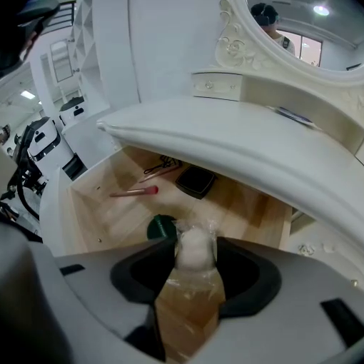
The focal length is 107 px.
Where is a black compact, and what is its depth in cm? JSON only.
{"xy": [195, 183], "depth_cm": 21.1}
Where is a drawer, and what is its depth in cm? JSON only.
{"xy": [98, 205], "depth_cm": 19.1}
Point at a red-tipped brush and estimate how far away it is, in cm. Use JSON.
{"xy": [134, 191], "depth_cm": 21.2}
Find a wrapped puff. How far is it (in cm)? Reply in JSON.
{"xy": [197, 257], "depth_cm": 8.6}
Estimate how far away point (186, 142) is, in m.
0.087
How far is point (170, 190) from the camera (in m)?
0.217
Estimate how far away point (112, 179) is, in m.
0.204
